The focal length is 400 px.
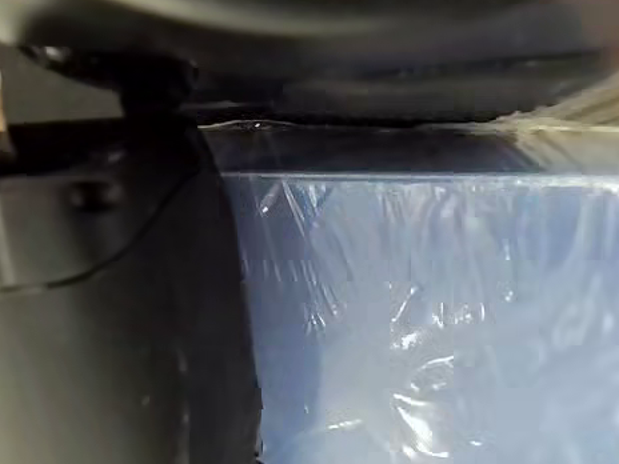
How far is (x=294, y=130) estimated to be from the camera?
0.084 metres

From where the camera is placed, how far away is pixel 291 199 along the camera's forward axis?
78 millimetres

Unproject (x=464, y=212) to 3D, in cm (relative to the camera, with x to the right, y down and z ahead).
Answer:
(3.0, -0.4, 8.0)

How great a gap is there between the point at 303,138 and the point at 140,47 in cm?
3.9

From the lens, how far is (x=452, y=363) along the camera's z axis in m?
0.093

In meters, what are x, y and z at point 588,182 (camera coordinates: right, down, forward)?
(0.052, -0.009, 0.078)

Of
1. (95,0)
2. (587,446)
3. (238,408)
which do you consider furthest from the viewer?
(587,446)

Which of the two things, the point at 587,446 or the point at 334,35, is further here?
the point at 587,446

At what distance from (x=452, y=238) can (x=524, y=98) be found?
2.9 centimetres

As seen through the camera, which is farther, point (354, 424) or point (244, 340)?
point (354, 424)

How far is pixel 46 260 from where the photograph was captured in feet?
0.140

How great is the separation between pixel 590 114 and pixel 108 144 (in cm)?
8.7

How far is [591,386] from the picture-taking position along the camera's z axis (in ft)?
0.307

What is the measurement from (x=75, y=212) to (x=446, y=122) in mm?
63

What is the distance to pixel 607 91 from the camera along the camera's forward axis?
0.076 meters

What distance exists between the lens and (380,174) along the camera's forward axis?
0.259ft

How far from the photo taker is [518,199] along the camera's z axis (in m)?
0.079

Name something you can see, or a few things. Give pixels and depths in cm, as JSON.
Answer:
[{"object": "crinkled blue cover", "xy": [483, 360], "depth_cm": 9.2}]
